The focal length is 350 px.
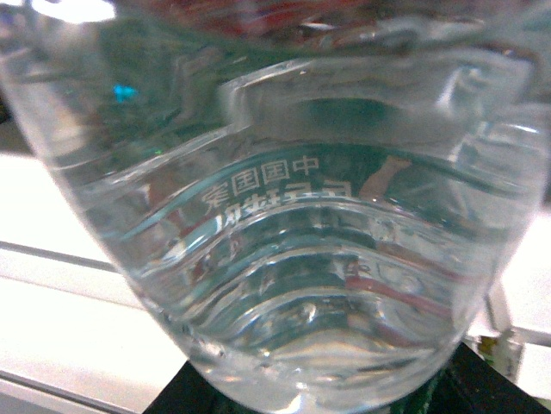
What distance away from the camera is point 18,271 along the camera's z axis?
0.896 feet

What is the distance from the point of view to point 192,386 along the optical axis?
6.4cm

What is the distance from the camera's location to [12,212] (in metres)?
0.306

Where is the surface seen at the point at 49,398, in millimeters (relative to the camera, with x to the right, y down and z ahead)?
(-300, 239, 443)

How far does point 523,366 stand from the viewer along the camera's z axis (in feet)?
0.596

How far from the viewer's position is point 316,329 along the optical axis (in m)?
0.088

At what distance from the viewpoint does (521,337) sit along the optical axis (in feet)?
0.606

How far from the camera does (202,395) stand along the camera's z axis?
0.204ft

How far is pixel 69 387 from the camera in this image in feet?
1.484

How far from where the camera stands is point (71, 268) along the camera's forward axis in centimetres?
25.6

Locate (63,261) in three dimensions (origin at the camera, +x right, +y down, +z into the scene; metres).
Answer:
(-0.165, 0.036, 0.259)
